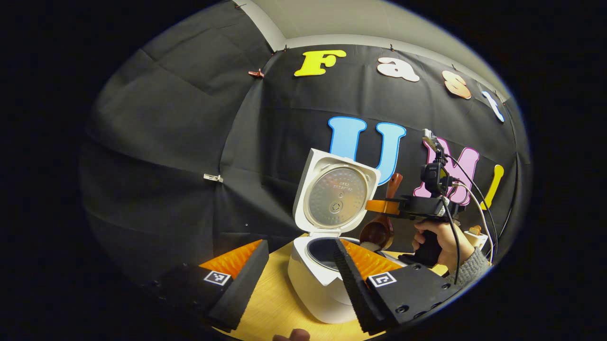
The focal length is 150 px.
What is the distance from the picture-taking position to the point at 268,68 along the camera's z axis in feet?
2.586

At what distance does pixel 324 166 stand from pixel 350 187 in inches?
4.62

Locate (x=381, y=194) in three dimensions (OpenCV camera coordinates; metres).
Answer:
(0.320, 0.096, 0.555)

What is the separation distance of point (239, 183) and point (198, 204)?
24.0cm

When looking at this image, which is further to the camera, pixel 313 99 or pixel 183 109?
pixel 313 99

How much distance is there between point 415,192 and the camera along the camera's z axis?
502 millimetres

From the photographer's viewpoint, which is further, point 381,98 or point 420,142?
point 381,98

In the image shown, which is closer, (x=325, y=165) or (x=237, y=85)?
(x=325, y=165)

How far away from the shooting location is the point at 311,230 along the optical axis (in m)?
0.413

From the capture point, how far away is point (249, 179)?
28.62 inches

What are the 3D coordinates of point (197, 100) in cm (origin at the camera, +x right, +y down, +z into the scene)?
(-43.0, -33.9, 43.7)

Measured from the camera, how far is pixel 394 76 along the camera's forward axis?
20.51 inches

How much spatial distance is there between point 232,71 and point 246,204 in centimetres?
80.4

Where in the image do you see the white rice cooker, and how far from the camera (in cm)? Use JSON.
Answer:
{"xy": [315, 284], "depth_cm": 19.3}

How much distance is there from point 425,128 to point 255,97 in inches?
35.22

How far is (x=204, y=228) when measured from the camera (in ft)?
1.793

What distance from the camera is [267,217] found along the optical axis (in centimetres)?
74.6

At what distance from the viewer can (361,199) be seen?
455mm
